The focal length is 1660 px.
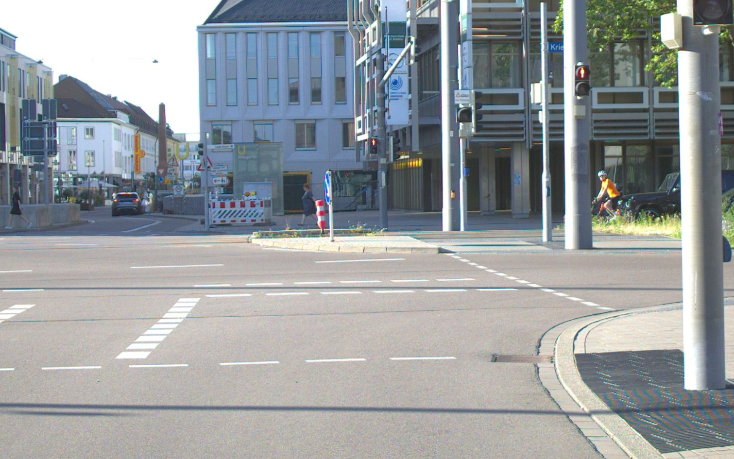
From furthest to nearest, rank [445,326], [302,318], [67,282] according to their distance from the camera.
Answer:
[67,282]
[302,318]
[445,326]

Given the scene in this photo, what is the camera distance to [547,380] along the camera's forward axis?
40.7ft

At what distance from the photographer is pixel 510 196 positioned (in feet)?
245

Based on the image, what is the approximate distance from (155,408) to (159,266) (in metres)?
15.4

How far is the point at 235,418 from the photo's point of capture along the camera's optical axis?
1027 centimetres

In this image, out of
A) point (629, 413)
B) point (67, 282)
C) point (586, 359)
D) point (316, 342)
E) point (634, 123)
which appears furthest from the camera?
point (634, 123)

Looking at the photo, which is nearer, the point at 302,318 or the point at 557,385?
the point at 557,385

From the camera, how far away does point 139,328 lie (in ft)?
54.0

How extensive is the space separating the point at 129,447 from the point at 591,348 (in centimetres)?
603

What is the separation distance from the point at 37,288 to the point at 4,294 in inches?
33.8

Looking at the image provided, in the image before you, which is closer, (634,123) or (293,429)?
(293,429)

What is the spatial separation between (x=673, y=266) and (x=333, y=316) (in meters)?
9.10

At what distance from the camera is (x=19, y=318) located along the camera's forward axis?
58.5 feet

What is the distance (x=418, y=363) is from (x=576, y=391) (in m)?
2.04

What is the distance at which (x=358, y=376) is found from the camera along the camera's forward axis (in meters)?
12.6

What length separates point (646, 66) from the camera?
67443 mm

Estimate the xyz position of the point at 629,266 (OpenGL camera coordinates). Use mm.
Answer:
(4028, -562, -25559)

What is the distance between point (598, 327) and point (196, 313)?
465 centimetres

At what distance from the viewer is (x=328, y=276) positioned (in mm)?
24044

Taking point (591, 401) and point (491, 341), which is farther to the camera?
point (491, 341)

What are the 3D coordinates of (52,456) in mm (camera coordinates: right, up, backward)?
(-1686, -1212, -8957)

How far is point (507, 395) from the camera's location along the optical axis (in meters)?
11.5

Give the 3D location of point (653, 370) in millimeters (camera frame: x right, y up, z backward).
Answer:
(2180, -1069, -12680)
